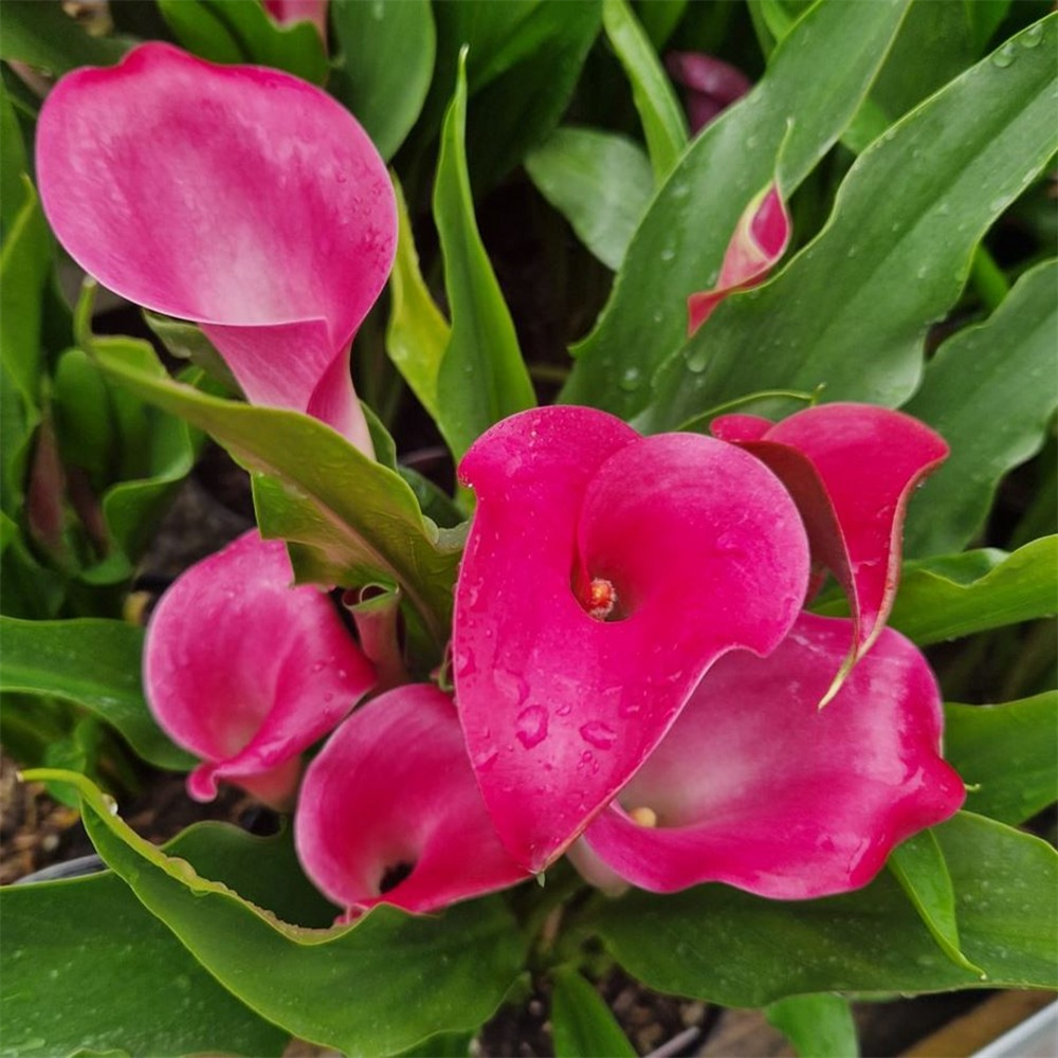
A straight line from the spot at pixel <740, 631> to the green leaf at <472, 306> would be 6 in long.
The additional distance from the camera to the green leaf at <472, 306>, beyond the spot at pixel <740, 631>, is 5 in.
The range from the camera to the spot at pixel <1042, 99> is 16 in.
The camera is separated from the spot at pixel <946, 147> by 17 in.
